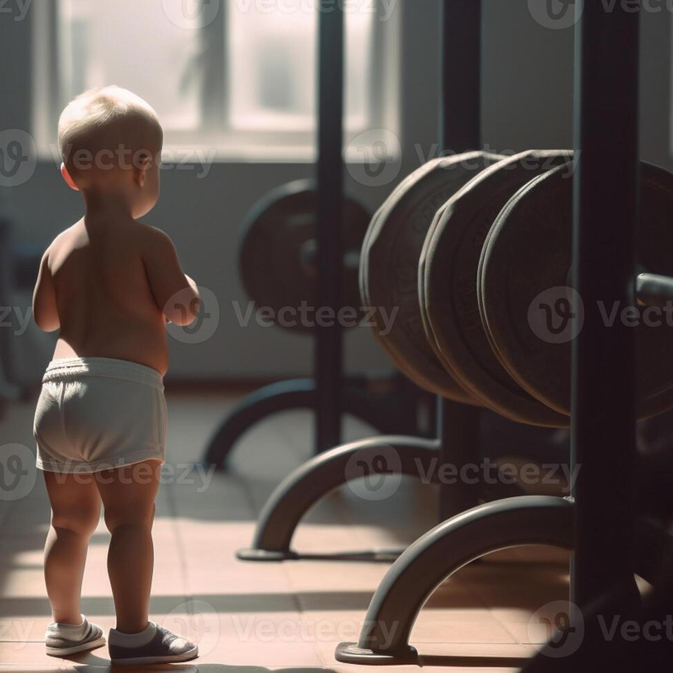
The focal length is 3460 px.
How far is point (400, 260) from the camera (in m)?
5.47
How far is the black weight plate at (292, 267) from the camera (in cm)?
695.5
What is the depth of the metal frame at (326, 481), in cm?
575.2
